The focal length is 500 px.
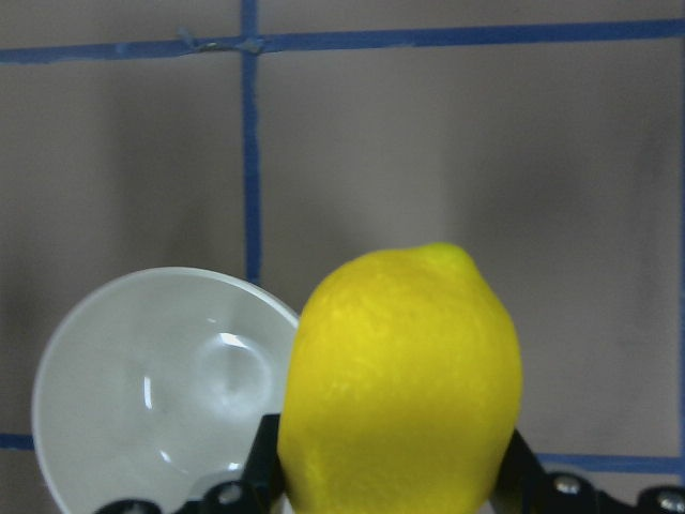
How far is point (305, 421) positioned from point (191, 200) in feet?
0.667

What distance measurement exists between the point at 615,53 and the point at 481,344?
22.4cm

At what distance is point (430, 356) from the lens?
4.98 inches

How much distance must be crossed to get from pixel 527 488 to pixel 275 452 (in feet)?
0.209

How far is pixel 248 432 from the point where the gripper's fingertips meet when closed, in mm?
165

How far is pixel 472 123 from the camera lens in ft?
0.916

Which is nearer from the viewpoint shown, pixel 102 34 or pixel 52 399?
pixel 52 399

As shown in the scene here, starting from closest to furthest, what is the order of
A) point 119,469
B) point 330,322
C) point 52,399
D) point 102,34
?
point 330,322 → point 52,399 → point 119,469 → point 102,34

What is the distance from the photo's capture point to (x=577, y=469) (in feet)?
0.930

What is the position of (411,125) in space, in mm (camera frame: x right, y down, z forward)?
(38, -74, 283)

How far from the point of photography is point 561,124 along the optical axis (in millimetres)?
275

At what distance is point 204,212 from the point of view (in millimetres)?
297

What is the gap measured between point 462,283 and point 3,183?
0.995 ft

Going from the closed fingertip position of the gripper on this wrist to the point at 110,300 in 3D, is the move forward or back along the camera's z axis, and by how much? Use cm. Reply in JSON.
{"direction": "forward", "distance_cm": 8.1}

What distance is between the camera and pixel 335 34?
11.18 inches

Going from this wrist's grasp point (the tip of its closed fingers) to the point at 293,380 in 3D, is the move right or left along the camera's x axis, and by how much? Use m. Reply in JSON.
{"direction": "left", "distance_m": 0.025}

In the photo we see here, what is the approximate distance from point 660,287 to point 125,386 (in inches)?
12.00

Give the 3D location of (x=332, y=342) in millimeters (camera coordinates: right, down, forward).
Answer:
(-3, 22, 129)

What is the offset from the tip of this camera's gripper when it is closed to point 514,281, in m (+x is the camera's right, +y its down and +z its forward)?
(0.084, -0.044, 0.121)

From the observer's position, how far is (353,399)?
0.125 metres

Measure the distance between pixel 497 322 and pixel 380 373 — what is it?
3.5 cm

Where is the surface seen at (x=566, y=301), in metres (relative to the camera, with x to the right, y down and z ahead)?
(0.125, 0.025, 0.280)

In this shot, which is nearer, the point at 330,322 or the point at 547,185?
the point at 330,322

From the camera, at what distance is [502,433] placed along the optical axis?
13.2 centimetres

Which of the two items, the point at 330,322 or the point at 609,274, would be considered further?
the point at 609,274

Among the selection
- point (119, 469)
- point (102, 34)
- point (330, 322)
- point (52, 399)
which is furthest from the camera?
point (102, 34)

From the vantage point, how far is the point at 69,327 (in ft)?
0.778
